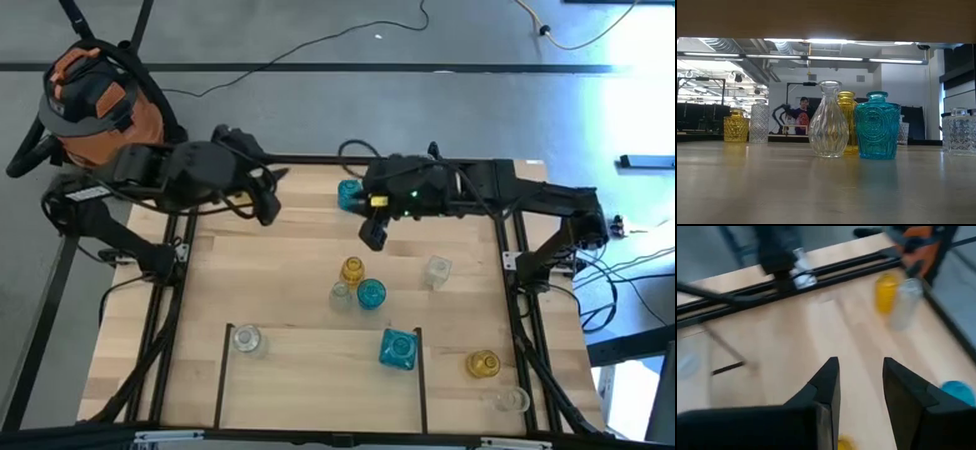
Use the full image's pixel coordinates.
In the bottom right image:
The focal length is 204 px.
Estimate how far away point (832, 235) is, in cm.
218.5
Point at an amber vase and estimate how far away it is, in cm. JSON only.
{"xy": [885, 292], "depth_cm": 50.4}
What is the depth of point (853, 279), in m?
0.638
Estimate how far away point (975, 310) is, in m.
1.570
